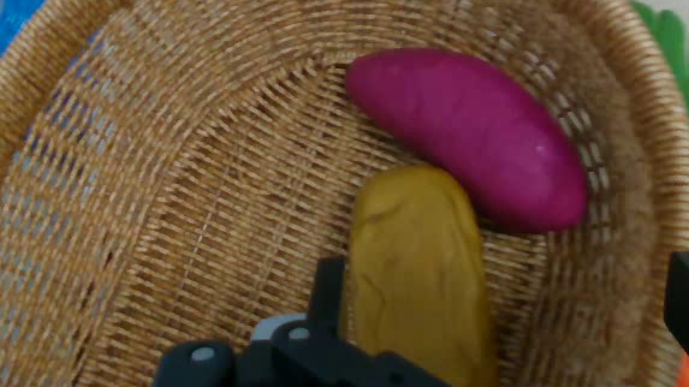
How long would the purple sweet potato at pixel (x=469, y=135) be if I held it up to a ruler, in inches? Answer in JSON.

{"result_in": 4.1}

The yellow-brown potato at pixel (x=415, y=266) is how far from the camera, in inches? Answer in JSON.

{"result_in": 9.6}

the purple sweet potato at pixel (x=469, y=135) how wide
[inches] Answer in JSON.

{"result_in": 1.7}

